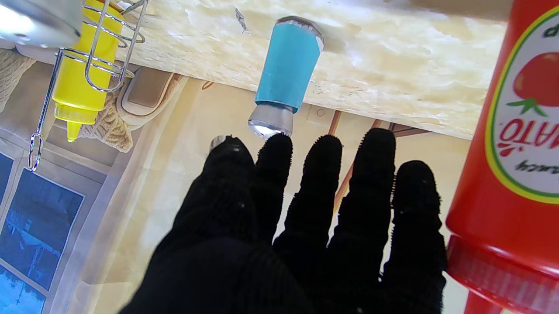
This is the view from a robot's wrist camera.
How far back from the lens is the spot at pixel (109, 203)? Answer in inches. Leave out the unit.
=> 19.8
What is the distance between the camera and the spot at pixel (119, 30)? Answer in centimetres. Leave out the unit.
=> 27.1
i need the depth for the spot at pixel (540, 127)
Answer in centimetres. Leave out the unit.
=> 8.5
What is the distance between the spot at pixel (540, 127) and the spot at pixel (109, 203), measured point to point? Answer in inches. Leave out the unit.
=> 24.5
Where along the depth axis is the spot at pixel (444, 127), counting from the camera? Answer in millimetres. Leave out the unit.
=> 320
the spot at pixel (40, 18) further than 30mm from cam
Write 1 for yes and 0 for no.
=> 1
